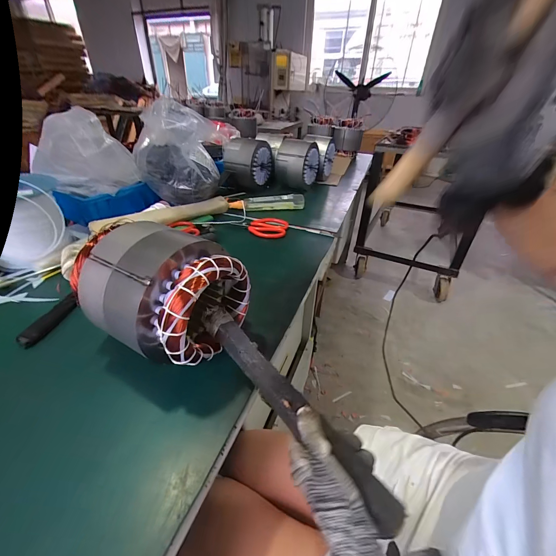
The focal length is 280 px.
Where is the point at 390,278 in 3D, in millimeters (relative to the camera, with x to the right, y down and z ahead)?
(740, 2, 1827)

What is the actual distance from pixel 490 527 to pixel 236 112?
177.3 centimetres

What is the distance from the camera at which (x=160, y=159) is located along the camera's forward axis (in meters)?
0.62

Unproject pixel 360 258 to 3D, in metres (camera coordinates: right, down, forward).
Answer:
(0.524, -0.123, 1.766)

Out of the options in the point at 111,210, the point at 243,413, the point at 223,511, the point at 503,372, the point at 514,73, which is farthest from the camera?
the point at 503,372

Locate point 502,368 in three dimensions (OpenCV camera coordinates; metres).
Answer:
(1.022, 0.412, 1.259)

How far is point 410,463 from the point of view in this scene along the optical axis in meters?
0.40

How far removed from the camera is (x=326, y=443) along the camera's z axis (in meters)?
0.27

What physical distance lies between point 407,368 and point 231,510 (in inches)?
42.42

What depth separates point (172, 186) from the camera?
65.5cm

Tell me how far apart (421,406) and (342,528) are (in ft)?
3.55

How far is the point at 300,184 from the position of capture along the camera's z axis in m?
0.96

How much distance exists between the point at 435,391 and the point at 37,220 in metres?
1.40

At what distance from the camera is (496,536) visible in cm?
22.1

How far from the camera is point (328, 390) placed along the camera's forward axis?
3.758ft

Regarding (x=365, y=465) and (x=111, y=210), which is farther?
(x=111, y=210)

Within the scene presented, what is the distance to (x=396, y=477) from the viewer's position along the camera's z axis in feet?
1.25

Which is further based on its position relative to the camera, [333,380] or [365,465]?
[333,380]

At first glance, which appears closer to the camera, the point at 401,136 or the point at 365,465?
the point at 365,465

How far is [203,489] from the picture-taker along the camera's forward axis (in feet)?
0.85

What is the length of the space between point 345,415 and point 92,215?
106.0cm

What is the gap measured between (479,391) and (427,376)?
0.674 feet

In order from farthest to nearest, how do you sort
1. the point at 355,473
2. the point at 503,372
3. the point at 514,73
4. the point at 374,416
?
the point at 503,372 > the point at 374,416 > the point at 355,473 > the point at 514,73
